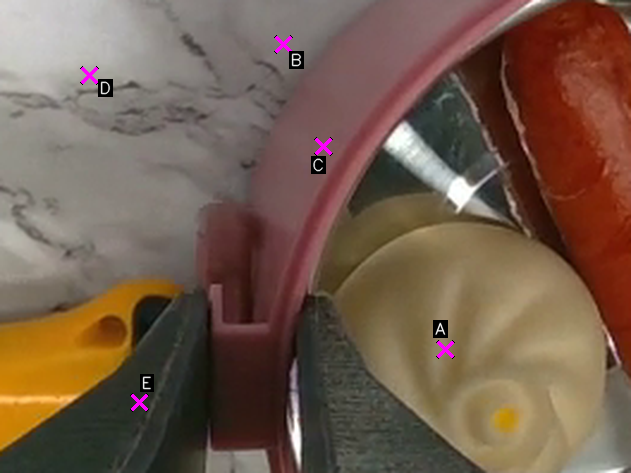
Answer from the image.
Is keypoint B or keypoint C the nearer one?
Keypoint C

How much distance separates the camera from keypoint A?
173 millimetres

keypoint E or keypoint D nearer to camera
Keypoint E

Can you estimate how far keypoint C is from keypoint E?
57 millimetres

